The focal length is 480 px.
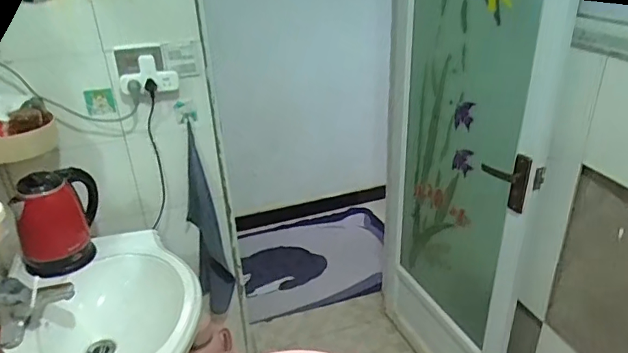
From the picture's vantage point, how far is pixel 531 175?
1.072 m

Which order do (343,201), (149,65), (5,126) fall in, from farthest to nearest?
(343,201), (149,65), (5,126)

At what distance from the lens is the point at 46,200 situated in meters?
1.074

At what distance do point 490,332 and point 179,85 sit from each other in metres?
1.109

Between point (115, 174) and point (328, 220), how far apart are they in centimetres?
144.4

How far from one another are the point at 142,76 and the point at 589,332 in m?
1.262

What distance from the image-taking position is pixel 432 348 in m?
1.610

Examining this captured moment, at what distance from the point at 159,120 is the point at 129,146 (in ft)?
0.383

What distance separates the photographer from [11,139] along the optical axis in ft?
3.553

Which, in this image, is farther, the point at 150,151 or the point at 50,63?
the point at 150,151

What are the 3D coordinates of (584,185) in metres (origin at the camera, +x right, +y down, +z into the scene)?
(0.614, 0.019, 1.093)

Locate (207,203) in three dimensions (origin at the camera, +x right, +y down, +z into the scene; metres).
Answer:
(-0.311, 0.079, 1.410)

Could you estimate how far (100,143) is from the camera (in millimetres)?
1286

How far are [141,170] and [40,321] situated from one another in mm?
484

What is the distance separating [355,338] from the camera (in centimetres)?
183.3

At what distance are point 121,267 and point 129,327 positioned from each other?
0.133m

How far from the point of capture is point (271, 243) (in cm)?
247.5

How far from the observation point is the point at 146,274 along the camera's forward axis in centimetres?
110.1

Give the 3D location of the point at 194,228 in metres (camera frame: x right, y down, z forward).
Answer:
(-0.358, 0.157, 1.445)

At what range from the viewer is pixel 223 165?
142.1cm

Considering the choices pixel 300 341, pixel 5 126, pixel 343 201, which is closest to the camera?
pixel 5 126

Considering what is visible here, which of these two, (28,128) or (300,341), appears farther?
(300,341)
